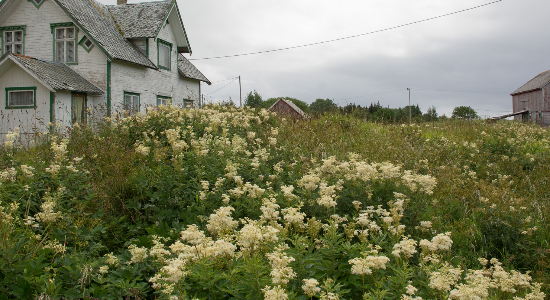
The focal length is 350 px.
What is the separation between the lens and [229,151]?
17.3 feet

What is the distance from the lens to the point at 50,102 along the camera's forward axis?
14.7 meters

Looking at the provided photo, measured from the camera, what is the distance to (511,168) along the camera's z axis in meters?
7.37

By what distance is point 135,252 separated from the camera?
252 centimetres

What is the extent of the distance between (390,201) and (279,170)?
65.1 inches

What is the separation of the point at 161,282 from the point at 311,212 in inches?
83.4

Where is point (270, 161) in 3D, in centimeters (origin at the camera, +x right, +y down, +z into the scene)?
(-7, 20, 587)

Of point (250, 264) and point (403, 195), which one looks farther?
point (403, 195)

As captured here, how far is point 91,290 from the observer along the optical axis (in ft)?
8.03

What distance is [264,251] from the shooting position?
106 inches

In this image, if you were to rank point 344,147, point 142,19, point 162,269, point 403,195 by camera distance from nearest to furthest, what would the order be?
point 162,269
point 403,195
point 344,147
point 142,19

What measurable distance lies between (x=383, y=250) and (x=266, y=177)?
6.77 ft

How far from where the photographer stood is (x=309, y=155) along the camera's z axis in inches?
242

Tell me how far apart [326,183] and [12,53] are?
684 inches

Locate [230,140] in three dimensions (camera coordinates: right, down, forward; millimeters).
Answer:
(-835, -173, 6669)

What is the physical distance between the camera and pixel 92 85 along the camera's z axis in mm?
16021

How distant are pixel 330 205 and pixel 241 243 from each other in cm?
117

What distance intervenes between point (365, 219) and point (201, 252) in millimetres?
1407

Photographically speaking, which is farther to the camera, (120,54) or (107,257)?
(120,54)

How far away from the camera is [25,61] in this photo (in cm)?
1435

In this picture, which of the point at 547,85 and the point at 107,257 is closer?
the point at 107,257

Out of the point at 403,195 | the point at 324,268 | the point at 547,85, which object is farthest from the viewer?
the point at 547,85

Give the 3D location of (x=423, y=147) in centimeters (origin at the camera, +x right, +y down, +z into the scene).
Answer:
(344, -5, 787)
